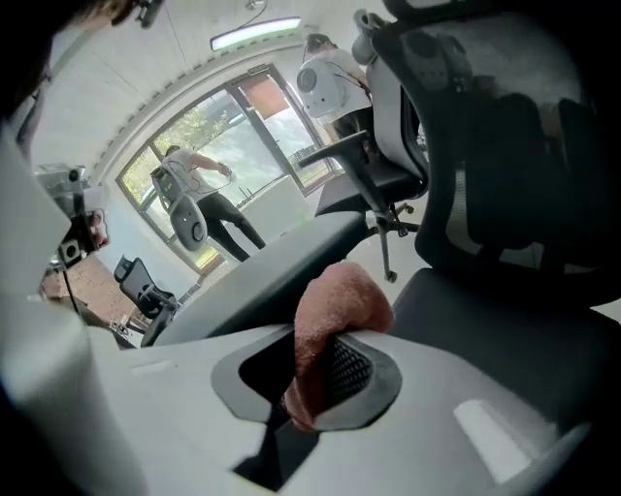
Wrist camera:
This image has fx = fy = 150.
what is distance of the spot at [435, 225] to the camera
21.2 centimeters

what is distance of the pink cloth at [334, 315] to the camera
8.4 centimeters

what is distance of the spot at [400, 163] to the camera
58.1 centimeters

